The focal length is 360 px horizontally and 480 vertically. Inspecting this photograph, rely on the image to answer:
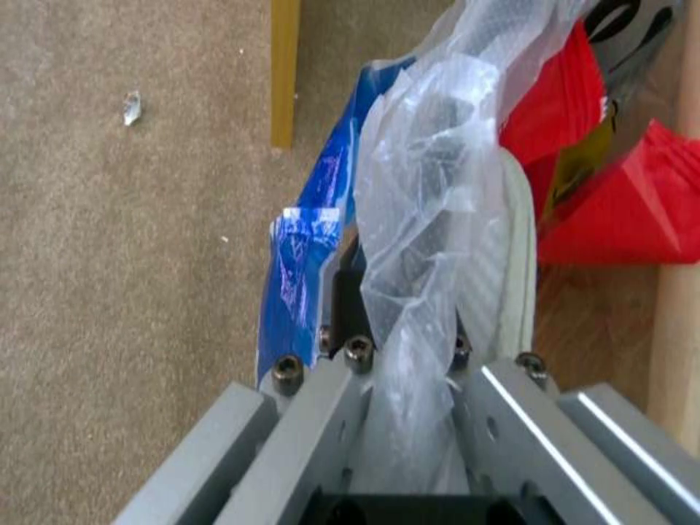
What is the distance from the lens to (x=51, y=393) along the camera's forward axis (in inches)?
12.72

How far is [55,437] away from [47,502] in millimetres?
39

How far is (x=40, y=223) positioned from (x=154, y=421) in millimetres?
201

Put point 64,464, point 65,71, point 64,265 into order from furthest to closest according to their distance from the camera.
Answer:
point 65,71, point 64,265, point 64,464

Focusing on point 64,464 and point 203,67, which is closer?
point 64,464

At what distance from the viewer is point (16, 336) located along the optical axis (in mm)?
332

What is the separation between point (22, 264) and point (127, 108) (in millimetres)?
168

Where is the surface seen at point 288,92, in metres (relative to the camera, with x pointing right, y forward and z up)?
(-0.066, 0.382, 0.138)

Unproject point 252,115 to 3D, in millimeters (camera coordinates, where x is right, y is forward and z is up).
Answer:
(-123, 452, 141)

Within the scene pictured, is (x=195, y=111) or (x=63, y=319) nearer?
(x=63, y=319)

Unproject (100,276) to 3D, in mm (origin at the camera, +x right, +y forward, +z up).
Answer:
(-253, 361, -10)

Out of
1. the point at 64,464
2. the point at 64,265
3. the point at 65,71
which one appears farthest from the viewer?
the point at 65,71

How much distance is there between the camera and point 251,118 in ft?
1.477

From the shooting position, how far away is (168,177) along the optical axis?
405 millimetres

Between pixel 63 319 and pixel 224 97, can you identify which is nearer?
pixel 63 319

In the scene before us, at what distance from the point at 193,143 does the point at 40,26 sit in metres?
0.225

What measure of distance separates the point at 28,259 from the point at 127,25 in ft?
0.837

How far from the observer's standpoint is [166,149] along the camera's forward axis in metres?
0.416

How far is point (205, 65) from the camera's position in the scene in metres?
0.462

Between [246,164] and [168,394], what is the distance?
210mm

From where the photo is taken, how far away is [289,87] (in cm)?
38.0

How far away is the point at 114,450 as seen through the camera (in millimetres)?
318

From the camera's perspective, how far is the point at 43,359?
0.330 metres
